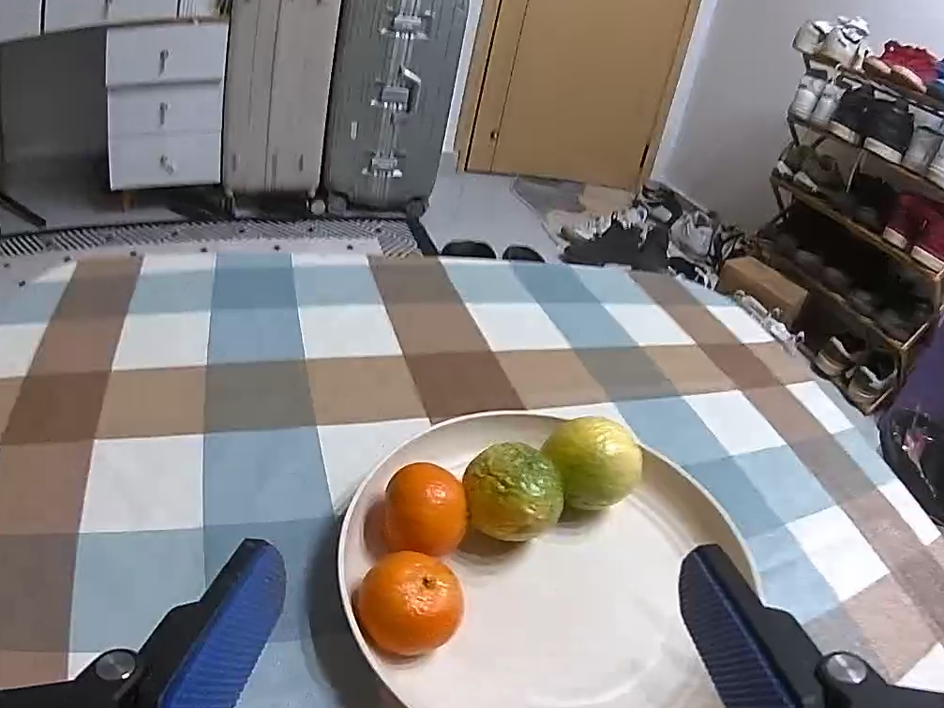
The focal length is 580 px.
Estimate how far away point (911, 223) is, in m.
1.168
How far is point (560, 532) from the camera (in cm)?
28.6
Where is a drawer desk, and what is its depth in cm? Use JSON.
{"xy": [159, 84], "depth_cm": 121.8}
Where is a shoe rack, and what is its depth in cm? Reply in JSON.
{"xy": [891, 178], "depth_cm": 129.2}
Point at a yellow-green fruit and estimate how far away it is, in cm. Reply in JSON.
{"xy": [592, 462], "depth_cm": 27.4}
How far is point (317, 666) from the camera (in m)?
0.209
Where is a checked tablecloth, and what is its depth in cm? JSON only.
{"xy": [169, 403], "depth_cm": 30.5}
